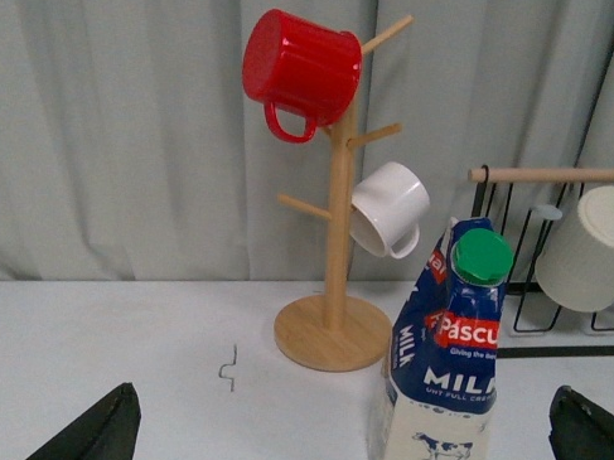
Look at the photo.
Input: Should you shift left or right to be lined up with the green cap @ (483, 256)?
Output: Right
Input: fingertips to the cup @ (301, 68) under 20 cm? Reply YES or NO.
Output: NO
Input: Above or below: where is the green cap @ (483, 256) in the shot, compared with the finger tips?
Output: Above
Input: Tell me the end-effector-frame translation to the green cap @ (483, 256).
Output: Right by 9.9 cm, down by 5.6 cm, forward by 17.0 cm
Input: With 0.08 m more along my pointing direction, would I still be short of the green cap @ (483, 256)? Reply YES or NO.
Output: YES
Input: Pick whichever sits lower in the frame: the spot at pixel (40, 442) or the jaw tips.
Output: The spot at pixel (40, 442)
